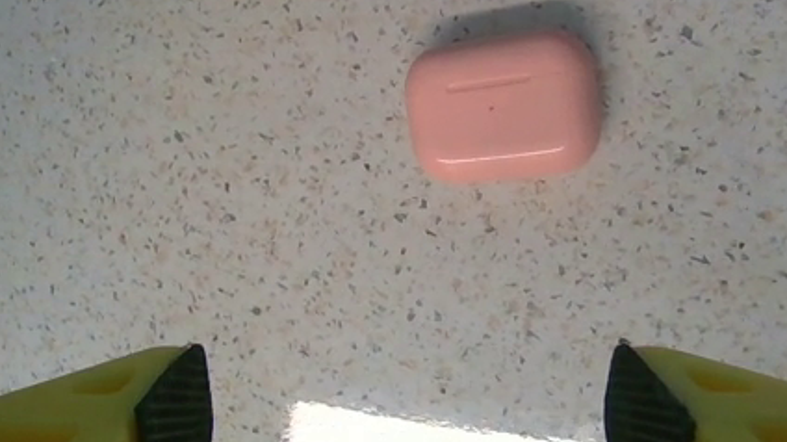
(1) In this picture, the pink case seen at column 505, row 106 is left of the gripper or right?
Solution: Right.
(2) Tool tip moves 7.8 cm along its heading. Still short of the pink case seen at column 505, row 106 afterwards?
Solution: Yes.
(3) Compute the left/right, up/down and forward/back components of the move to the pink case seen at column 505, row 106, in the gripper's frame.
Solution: Right: 3.1 cm; down: 2.2 cm; forward: 12.7 cm.
